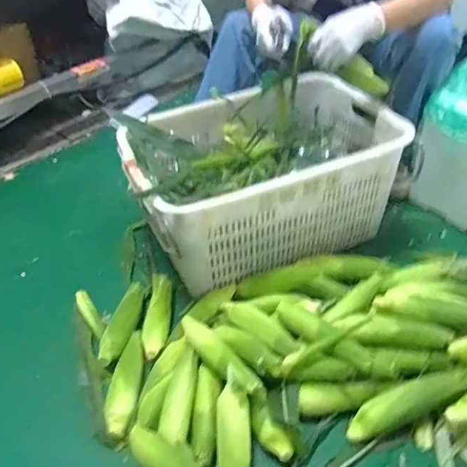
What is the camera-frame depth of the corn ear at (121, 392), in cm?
96.5
